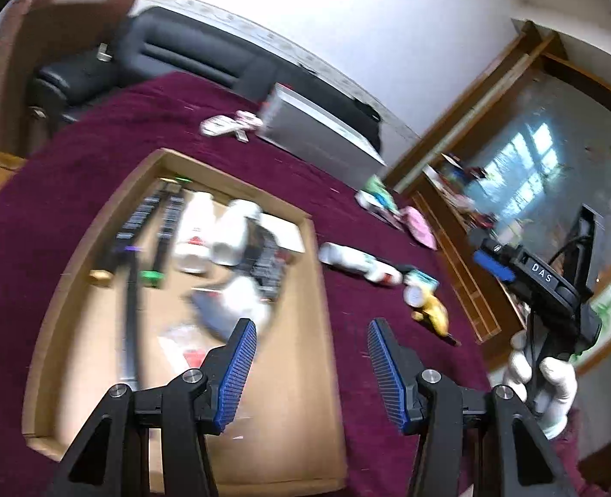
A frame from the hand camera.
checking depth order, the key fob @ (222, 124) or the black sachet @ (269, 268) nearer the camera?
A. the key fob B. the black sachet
B
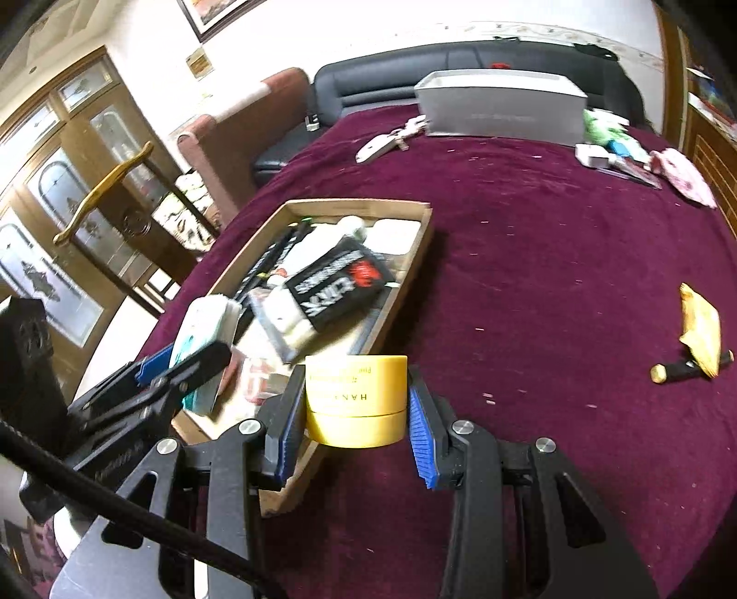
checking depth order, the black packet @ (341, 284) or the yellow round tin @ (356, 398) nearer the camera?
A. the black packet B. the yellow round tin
B
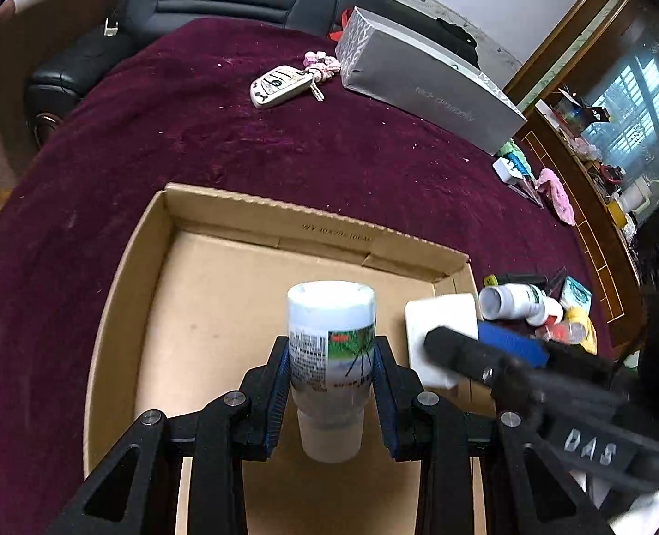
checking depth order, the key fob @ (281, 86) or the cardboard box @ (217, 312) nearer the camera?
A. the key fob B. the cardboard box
B
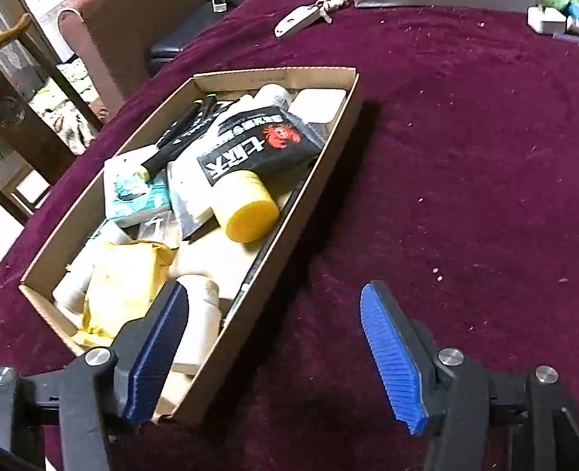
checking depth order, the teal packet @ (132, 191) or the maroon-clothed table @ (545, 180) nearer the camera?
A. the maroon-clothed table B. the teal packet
A
